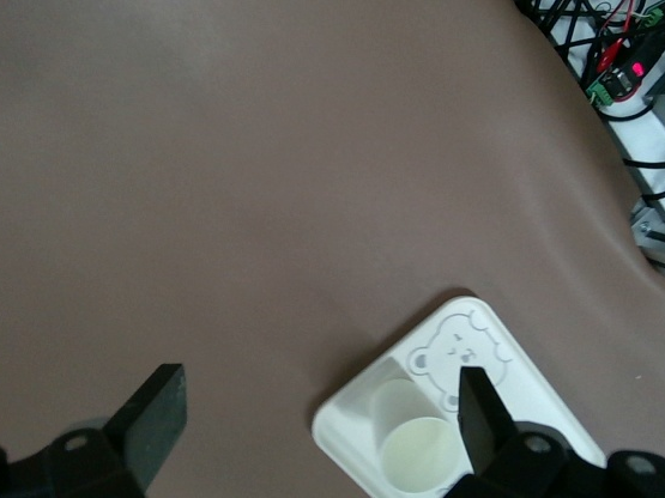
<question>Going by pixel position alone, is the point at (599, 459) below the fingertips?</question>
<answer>yes</answer>
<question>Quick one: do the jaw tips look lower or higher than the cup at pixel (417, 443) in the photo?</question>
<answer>higher</answer>
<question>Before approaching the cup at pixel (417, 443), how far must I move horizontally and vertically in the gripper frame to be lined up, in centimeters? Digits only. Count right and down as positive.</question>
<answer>7.0, 16.7</answer>
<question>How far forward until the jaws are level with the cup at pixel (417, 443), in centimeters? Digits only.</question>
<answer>24.3</answer>
